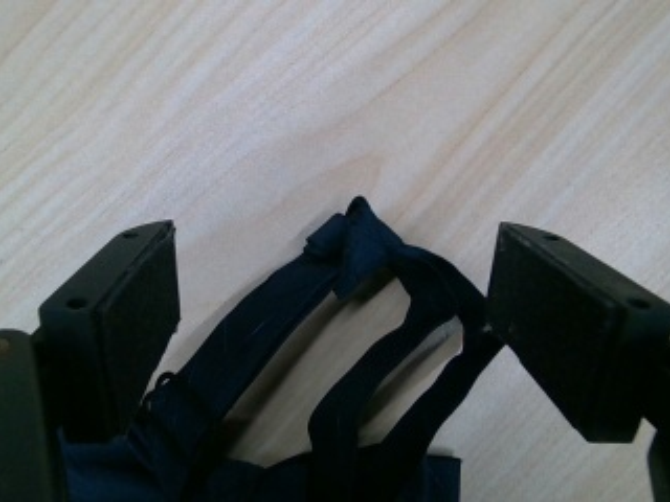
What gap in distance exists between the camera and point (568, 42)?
0.461ft

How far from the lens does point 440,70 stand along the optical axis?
139mm

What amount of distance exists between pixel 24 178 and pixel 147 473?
9.3cm

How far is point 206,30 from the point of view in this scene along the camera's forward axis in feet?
0.451

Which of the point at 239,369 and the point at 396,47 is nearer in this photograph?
the point at 239,369

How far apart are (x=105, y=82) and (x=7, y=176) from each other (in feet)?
0.136

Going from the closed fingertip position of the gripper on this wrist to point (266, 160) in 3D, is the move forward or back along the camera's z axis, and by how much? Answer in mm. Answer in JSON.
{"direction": "forward", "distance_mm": 22}

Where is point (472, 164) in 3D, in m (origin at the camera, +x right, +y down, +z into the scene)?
(0.040, -0.025, 0.136)

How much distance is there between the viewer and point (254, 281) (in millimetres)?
130

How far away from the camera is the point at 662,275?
13.4 centimetres

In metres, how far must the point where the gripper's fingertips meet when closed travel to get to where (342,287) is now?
0.010

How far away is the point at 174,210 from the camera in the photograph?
5.19 inches

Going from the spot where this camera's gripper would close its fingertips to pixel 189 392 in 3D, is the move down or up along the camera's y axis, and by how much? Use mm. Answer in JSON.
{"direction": "down", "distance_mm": 32}

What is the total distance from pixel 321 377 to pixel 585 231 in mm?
86

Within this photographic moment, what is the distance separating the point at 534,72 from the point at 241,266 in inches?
4.13

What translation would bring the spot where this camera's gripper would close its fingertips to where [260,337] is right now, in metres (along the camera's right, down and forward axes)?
(-0.021, 0.020, 0.000)

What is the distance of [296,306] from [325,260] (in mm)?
15

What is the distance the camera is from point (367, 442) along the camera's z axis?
0.126 m

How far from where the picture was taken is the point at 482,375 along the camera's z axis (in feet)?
0.425

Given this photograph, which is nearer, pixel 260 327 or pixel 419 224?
pixel 260 327

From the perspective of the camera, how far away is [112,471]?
0.354 feet

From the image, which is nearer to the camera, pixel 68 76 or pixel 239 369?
pixel 239 369

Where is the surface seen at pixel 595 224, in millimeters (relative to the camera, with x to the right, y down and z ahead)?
(75, -8, 135)

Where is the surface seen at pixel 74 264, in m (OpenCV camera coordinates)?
(-0.077, 0.004, 0.129)

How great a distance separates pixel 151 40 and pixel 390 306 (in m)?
0.109
